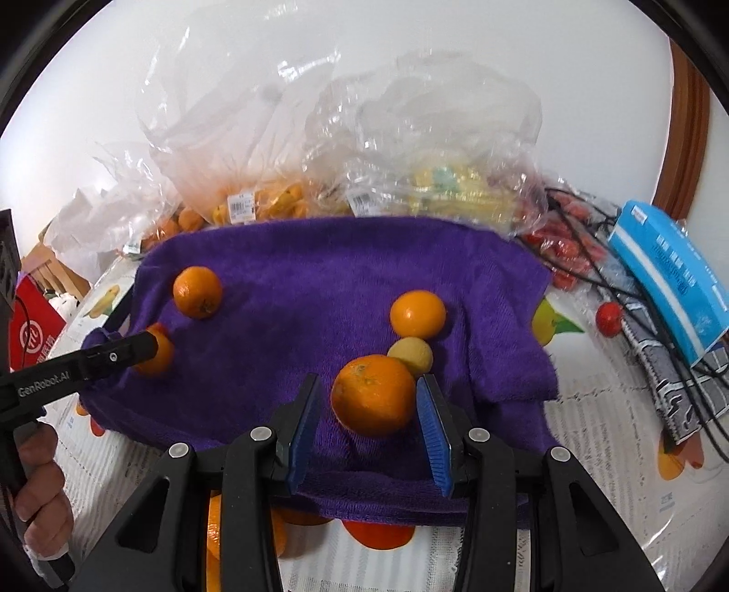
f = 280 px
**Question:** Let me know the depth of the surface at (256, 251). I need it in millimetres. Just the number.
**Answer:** 253

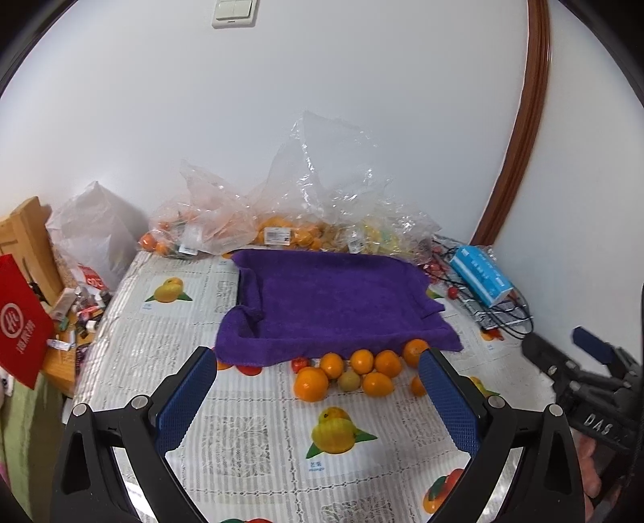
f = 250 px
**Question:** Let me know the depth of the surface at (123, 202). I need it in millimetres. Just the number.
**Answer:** 477

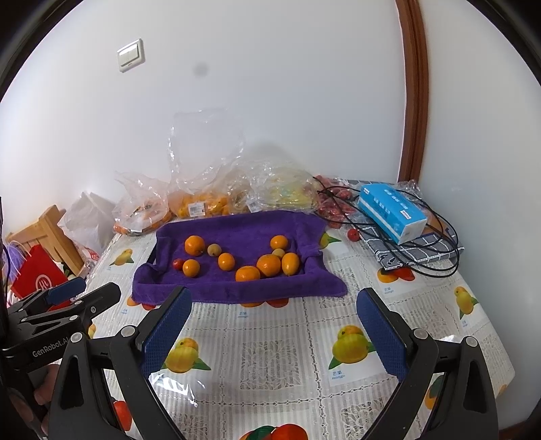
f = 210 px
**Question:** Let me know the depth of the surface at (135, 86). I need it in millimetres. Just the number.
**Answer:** 386

